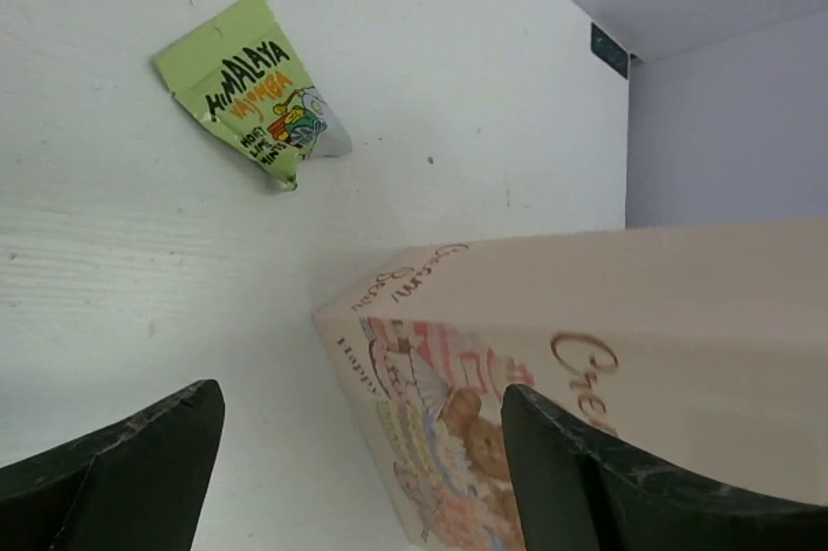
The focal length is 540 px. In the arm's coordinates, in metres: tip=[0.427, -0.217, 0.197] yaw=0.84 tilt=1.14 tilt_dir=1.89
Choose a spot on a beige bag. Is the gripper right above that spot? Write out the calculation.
Beige bag: at (680, 339)
Going straight down, the gripper lands at: (121, 373)
Gap right in the image ≈ 0.109 m
Gap up in the image ≈ 0.016 m
Image right, in the arm's axes = (cos(yaw), sin(yaw)) = (cos(0.84), sin(0.84)) = (0.667, 0.745)
Image up, in the arm's axes = (-sin(yaw), cos(yaw)) = (-0.745, 0.667)
Move = gap right · image right + gap up · image up = 0.109 · (0.667, 0.745) + 0.016 · (-0.745, 0.667) = (0.061, 0.092) m
New position = tip + move = (0.427, -0.217) + (0.061, 0.092) = (0.488, -0.125) m
Distance to move = √(0.061² + 0.092²) = 0.110 m
Lined up (within 0.02 m)? 0.110 ≥ 0.02, so no
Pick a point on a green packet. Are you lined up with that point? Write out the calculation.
Green packet: at (235, 74)
Going straight down, the gripper lands at: (121, 373)
Gap right in the image ≈ 0.053 m
Gap up in the image ≈ 0.166 m
Image right, in the arm's axes = (cos(yaw), sin(yaw)) = (cos(0.84), sin(0.84)) = (0.667, 0.745)
Image up, in the arm's axes = (-sin(yaw), cos(yaw)) = (-0.745, 0.667)
Move = gap right · image right + gap up · image up = 0.053 · (0.667, 0.745) + 0.166 · (-0.745, 0.667) = (-0.088, 0.150) m
New position = tip + move = (0.427, -0.217) + (-0.088, 0.150) = (0.339, -0.067) m
Distance to move = √((-0.088)² + 0.150²) = 0.174 m
Lined up (within 0.02 m)? 0.174 ≥ 0.02, so no
